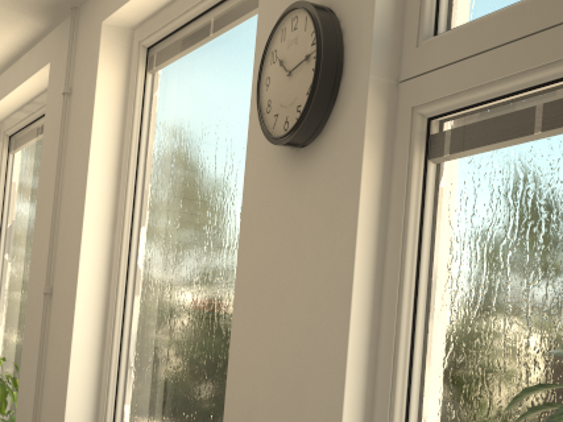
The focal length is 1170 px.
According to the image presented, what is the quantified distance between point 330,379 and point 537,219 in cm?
69

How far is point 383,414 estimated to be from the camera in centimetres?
265

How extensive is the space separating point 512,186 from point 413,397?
55 centimetres

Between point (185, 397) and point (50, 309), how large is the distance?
1225 millimetres

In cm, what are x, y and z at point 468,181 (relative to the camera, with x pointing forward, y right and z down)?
(255, 41, -6)

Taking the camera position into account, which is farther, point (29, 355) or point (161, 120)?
point (29, 355)

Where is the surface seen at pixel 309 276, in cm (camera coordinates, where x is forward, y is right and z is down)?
(290, 7, 16)

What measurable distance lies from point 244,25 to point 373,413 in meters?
1.70

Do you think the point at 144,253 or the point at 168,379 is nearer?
the point at 168,379

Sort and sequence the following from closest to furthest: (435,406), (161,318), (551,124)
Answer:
(551,124) < (435,406) < (161,318)

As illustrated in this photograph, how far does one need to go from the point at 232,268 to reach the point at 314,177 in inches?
35.2

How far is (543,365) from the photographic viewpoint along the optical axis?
2.23 metres

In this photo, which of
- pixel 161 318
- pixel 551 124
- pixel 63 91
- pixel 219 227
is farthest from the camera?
pixel 63 91

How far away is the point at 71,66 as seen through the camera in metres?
5.19

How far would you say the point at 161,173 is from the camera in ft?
14.8

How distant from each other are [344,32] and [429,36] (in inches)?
9.8

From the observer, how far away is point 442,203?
2.63 metres

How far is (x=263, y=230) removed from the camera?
3.19 metres

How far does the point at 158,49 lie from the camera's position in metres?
4.72

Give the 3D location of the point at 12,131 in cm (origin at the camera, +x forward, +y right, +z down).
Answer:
(679, -153, -45)

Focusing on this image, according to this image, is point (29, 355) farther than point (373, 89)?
Yes

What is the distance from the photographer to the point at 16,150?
6722mm

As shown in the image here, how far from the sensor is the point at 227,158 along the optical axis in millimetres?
3935
